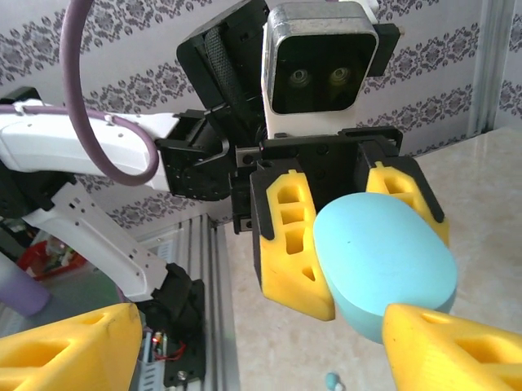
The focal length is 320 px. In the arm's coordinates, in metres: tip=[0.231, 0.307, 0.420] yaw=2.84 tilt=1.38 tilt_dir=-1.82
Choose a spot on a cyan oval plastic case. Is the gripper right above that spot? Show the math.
Cyan oval plastic case: at (381, 256)
Spot straight below the gripper: below the picture
Error right in the picture: about 0.039 m
Error up in the picture: about 0.019 m
Picture right, in the arm's axes = (cos(yaw), sin(yaw)) = (cos(2.84), sin(2.84)) = (-0.955, 0.297)
Picture up, in the arm's axes = (-sin(yaw), cos(yaw)) = (-0.297, -0.955)
Move = error right * picture right + error up * picture up = 0.039 * (-0.955, 0.297) + 0.019 * (-0.297, -0.955) = (-0.043, -0.007) m
New position = tip + move = (0.231, 0.307) + (-0.043, -0.007) = (0.188, 0.300) m
Distance to move = sqrt((-0.043)^2 + (-0.007)^2) = 0.044 m
Lined up (within 0.02 m)? 0.044 >= 0.02, so no
